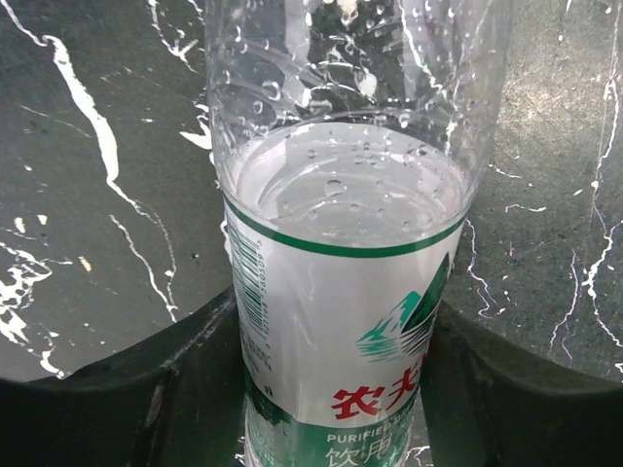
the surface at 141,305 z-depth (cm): 19.3
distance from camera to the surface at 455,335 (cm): 9.2
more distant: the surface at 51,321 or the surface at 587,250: surface at 51,321
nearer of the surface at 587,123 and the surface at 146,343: surface at 146,343
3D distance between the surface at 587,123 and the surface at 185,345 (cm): 12.6
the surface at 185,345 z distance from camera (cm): 9.0
